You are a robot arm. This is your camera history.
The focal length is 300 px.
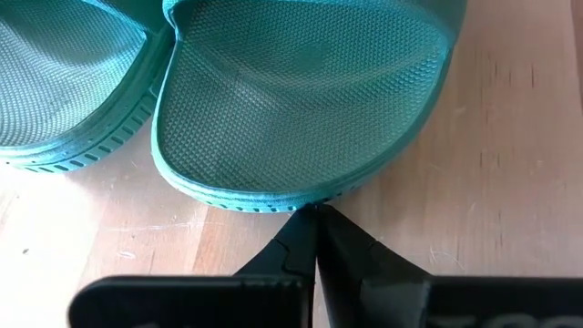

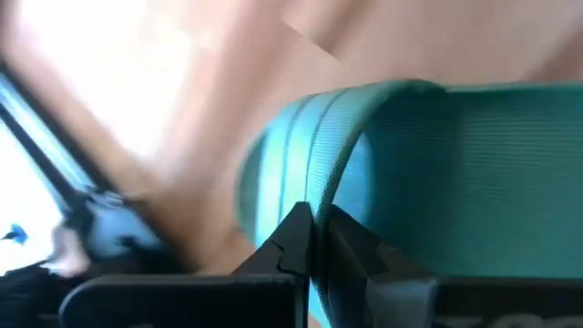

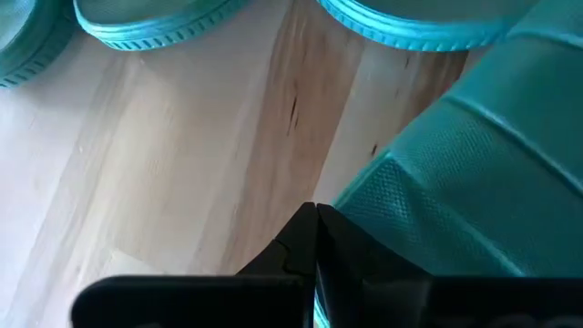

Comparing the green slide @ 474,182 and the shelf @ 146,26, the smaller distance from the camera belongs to the green slide.
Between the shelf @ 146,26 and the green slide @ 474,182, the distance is 158 mm.
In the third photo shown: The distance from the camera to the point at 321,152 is 138 mm.
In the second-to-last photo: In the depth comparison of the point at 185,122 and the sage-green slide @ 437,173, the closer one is the sage-green slide @ 437,173.
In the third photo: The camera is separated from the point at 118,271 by 149 mm.
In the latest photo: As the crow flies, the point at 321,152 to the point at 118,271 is 118 mm.
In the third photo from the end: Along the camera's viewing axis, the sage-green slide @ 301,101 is 114 mm out.
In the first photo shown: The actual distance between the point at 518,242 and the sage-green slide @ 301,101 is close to 92 mm.
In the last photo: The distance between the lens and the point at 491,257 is 105 mm.
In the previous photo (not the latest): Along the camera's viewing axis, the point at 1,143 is 395 mm out.
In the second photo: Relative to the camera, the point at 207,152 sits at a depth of 241 mm.
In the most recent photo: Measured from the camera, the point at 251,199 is 141 mm away.
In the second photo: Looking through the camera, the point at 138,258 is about 248 mm away.
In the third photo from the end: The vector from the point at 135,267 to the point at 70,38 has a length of 106 mm.
